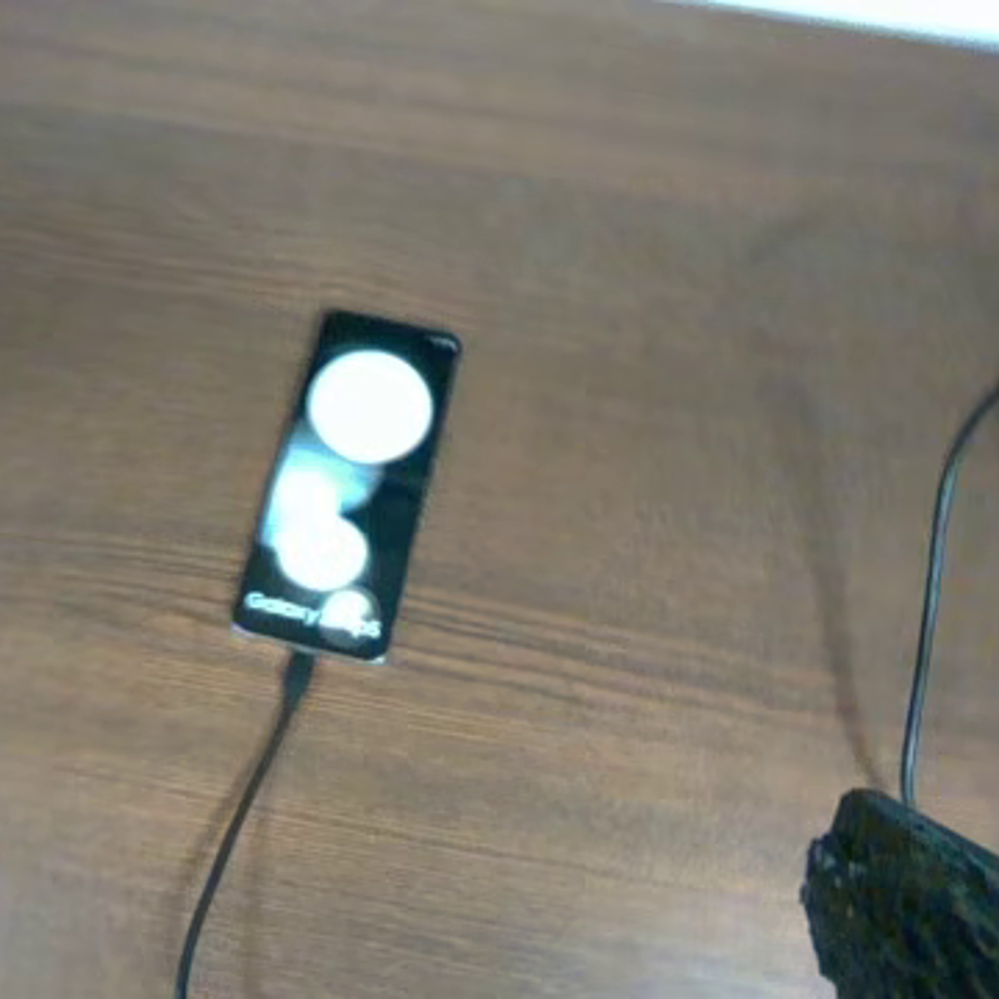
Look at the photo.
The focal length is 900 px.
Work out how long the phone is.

It's about 16.6 centimeters long.

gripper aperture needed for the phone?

7.0 centimeters or so.

